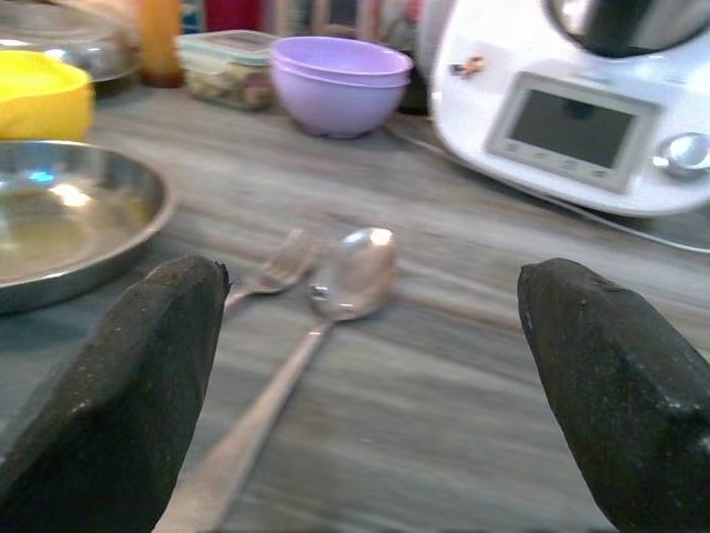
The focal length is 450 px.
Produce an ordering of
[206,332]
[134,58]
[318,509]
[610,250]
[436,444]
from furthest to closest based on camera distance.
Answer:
[134,58] → [610,250] → [436,444] → [318,509] → [206,332]

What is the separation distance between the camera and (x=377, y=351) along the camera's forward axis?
21.9cm

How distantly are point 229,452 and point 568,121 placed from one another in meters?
0.370

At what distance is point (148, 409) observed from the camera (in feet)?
0.207

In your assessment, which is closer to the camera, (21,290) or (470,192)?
(21,290)

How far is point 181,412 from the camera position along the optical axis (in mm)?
74

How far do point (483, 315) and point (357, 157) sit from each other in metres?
0.230

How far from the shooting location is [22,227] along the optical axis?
0.253 meters

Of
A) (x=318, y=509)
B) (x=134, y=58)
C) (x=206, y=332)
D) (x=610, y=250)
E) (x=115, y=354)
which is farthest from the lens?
(x=134, y=58)

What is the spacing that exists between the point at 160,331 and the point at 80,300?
181 mm

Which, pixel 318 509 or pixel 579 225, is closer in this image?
pixel 318 509

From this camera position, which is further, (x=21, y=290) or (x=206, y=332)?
(x=21, y=290)

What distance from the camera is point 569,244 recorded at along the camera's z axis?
1.135ft

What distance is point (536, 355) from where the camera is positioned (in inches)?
3.71

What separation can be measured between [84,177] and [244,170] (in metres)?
0.120

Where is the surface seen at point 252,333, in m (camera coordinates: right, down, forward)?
(-0.050, 0.035, 0.215)

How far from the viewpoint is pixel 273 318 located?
22.7 centimetres

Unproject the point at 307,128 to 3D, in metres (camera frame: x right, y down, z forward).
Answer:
(-0.050, -0.134, 0.460)

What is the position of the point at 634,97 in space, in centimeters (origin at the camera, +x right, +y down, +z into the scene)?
(23.2, -13.5, 37.6)

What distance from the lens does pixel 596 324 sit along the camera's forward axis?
0.071 metres

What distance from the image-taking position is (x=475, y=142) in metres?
0.405

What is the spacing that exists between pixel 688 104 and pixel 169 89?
51.4 cm

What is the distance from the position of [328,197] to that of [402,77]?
165 millimetres
